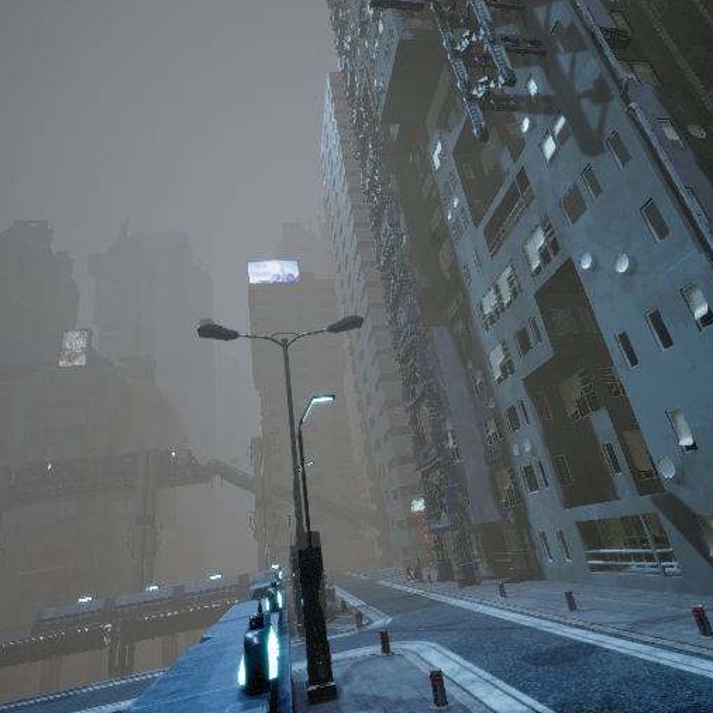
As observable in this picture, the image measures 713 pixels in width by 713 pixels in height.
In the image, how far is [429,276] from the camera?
101ft

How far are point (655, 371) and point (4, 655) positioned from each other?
178 feet

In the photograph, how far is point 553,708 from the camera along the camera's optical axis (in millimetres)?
7582

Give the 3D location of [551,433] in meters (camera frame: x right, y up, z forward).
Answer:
(9.14, -3.53, 20.87)

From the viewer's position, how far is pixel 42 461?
67.1 m

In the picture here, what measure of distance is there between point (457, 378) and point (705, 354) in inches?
635

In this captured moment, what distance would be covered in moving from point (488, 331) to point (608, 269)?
31.0 ft

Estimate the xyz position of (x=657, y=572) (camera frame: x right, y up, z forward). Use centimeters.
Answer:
(1032, -736, 1536)

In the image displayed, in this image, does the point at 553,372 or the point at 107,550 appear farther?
the point at 107,550

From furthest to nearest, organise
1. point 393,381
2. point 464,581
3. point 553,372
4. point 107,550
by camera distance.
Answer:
point 107,550
point 393,381
point 464,581
point 553,372

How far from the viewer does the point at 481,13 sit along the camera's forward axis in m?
18.1

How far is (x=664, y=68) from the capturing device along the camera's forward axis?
1568 centimetres

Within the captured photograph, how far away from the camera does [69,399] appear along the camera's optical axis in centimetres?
7347

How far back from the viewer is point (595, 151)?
15.6 m

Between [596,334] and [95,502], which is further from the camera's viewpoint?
[95,502]

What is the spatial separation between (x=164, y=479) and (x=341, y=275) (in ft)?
125

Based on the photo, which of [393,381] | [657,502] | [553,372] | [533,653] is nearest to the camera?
[533,653]

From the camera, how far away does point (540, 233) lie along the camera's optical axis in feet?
63.5

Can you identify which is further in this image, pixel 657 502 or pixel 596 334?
pixel 596 334

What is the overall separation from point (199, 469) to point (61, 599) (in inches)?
1046

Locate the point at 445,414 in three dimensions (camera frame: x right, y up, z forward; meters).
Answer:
(5.60, -3.56, 27.92)

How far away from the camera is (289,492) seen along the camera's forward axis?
61.5m

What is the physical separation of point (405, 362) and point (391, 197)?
41.2 ft
